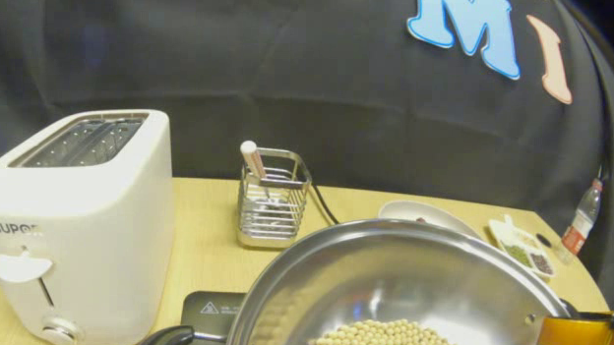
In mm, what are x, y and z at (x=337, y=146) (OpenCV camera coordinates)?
(61, -56, 606)

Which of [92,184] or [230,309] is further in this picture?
[230,309]

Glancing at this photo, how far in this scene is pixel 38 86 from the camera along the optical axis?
37.0 centimetres

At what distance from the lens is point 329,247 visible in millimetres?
212

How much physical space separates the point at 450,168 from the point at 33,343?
0.821 metres

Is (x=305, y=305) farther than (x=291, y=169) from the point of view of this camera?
No

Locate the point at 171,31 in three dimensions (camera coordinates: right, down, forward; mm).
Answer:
(-186, -266, 426)

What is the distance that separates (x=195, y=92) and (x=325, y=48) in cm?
24.1

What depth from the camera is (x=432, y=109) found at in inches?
24.63

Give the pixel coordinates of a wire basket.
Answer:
[270, 203]

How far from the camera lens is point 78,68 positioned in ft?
1.278

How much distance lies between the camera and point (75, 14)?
348mm

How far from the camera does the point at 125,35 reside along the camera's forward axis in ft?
1.313

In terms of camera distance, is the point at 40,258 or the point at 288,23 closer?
the point at 40,258

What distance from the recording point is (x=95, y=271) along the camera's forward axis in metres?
0.153

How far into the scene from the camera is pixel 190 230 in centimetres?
39.4

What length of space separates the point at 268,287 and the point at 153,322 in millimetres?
161

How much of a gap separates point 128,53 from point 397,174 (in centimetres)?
57.0
